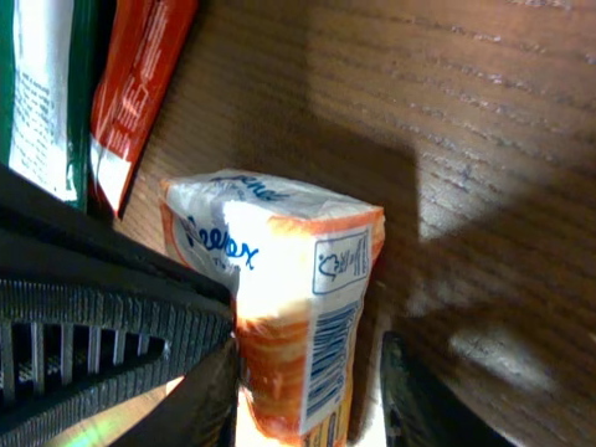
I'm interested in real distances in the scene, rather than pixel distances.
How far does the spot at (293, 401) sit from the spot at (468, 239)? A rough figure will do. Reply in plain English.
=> It's about 0.05m.
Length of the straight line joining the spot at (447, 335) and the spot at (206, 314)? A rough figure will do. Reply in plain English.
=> Looks like 0.05m.
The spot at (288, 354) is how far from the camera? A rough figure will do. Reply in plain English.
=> Estimated at 0.08m.
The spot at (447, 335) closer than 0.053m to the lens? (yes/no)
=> No
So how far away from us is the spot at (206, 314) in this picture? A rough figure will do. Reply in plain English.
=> I'd estimate 0.09m.
